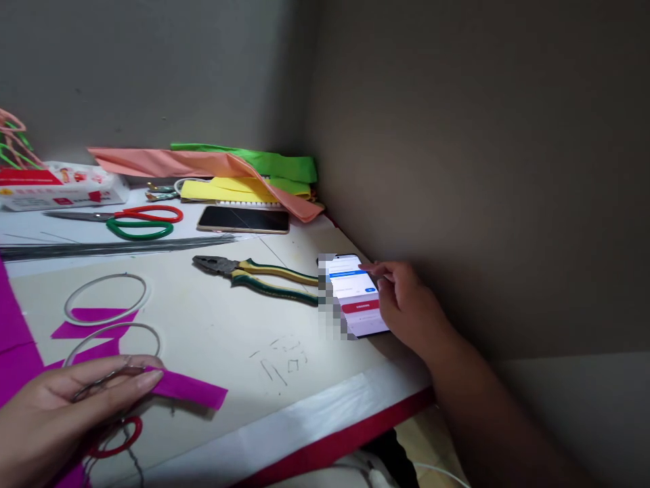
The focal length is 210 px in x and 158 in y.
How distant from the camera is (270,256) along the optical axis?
13.45 inches

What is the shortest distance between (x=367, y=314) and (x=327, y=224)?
0.793 feet

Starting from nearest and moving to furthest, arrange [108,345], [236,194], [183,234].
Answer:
[108,345] → [183,234] → [236,194]

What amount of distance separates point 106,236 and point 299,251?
1.061ft

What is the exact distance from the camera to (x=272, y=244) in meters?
0.364

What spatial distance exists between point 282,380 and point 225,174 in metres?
0.510

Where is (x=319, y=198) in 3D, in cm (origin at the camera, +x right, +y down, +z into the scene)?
(-1.4, -13.9, 49.0)

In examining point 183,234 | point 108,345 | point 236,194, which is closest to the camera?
point 108,345

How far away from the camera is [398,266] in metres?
0.252

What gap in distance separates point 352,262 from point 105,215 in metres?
0.455

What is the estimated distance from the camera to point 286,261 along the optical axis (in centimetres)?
33.8

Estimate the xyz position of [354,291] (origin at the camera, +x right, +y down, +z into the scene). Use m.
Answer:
(0.042, 0.093, 0.316)

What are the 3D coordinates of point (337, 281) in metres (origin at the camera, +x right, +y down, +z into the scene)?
(0.018, 0.076, 0.327)

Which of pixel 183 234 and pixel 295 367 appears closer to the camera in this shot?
pixel 295 367

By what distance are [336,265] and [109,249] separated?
364 mm

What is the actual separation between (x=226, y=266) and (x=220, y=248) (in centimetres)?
6.7

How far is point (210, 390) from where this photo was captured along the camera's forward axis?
16.0cm

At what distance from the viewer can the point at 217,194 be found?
1.411 ft

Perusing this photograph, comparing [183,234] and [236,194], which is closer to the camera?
[183,234]

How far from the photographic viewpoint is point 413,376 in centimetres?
25.1

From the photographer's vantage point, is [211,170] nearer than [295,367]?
No

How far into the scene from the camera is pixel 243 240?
363 millimetres

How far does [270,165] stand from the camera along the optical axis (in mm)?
496
